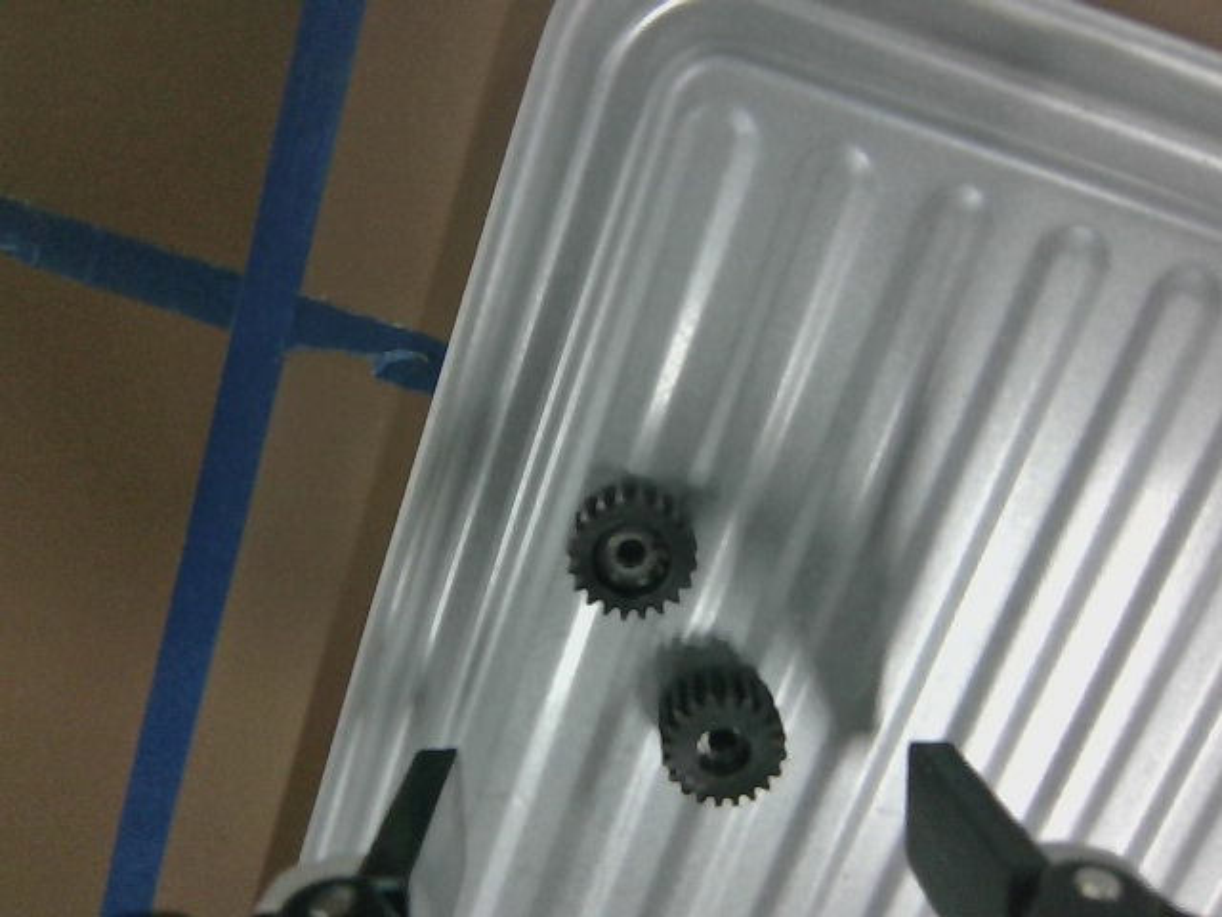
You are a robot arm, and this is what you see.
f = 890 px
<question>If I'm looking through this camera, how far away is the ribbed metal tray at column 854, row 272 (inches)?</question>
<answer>5.6 inches</answer>
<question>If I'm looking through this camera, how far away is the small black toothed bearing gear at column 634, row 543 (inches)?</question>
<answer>5.6 inches</answer>
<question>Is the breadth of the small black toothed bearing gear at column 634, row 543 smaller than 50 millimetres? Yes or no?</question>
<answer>yes</answer>
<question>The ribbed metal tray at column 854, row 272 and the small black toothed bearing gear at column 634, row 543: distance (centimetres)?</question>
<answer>5.6 centimetres</answer>
